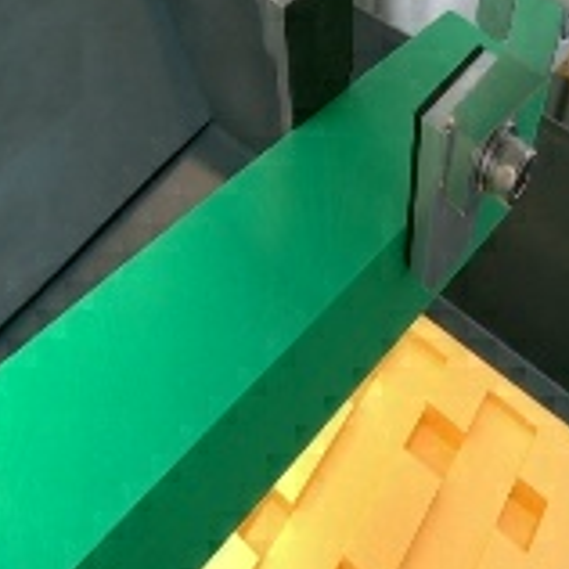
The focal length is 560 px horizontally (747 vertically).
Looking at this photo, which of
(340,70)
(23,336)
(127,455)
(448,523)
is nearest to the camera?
(127,455)

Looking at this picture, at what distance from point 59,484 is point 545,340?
16.70 inches

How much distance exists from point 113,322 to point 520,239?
376 millimetres

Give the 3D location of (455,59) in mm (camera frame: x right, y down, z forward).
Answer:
(49, -48, 156)

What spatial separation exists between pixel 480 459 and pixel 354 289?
0.989 feet

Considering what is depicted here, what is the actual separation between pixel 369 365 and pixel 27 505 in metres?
0.077

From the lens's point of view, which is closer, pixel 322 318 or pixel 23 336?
pixel 322 318

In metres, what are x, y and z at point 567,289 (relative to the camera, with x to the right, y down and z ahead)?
(0.216, 0.003, 0.410)

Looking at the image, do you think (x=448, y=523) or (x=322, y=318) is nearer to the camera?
(x=322, y=318)

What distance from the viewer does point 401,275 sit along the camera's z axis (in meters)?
0.131

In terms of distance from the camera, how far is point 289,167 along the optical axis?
136mm

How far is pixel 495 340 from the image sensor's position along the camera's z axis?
47.2cm

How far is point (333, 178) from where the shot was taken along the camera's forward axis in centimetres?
13.2

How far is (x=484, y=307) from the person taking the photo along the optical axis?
18.49 inches

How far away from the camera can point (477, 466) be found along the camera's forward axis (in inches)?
14.85

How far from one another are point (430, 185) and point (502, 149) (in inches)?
0.57

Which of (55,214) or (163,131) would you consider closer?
(55,214)

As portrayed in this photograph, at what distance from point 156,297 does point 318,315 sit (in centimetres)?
3.3

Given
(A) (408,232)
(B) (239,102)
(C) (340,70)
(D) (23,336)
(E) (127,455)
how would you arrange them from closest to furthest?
(E) (127,455)
(A) (408,232)
(C) (340,70)
(D) (23,336)
(B) (239,102)

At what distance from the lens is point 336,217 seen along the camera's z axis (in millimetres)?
126

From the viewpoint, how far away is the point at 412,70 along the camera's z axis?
0.503ft

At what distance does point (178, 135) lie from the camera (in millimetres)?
599

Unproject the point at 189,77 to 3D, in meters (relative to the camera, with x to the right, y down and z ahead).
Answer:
(-0.099, -0.163, 0.607)
